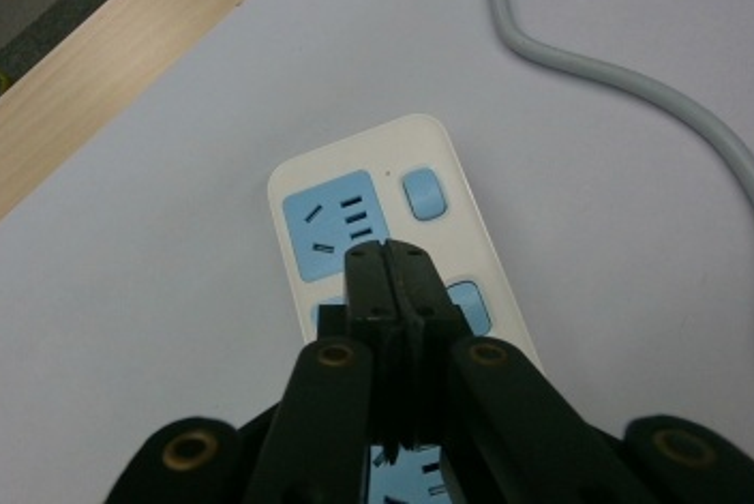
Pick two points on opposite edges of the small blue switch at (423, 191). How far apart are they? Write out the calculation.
True size ≈ 1.9 cm
Edge pixels: (415, 170), (433, 218)
Size in pixels = √((433 − 415)² + (218 − 170)²) = 51 px
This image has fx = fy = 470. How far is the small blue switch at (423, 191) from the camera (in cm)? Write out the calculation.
Distance = focal length × true size ÷ size in pixels = 470 × 1.9 ÷ 51 = 17.5 cm
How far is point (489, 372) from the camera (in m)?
0.068
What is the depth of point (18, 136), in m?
0.283
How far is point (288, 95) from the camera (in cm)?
22.3
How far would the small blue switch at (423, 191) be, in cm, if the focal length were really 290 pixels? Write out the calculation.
Distance = focal length × true size ÷ size in pixels = 290 × 1.9 ÷ 51 = 10.8 cm
